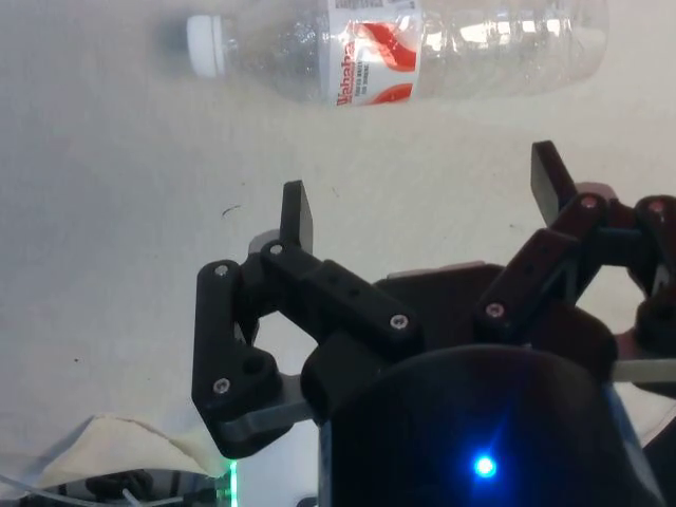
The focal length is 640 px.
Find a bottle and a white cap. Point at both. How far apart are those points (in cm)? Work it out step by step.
Bottle: pixel (412, 48), depth ≈ 33.6 cm
White cap: pixel (207, 44), depth ≈ 33.9 cm
Gap across the image ≈ 10.7 cm
Depth gap = 33.9 - 33.6 = 0.3 cm
Distance = √(gap across the image² + depth gap²) = √(10.7² + 0.3²) = 10.7 cm
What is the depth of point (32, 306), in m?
0.51
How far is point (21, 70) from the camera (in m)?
0.38
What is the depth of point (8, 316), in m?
0.52
